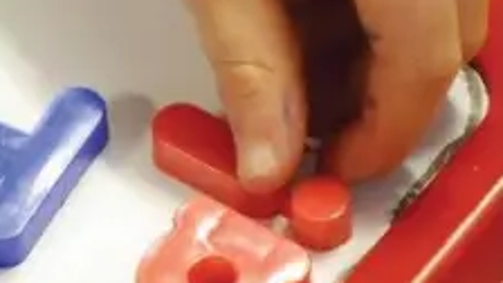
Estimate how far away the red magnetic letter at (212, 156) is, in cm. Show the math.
Opposite edges: (151, 125), (287, 196)
True size ≈ 2.4 cm
Size in pixels = √((287 - 151)² + (196 - 125)²) = 153 px
Focal length ≈ 4570 px
Distance from the camera = focal length · true size / size in pixels = 4570 · 2.4 / 153 = 71.7 cm
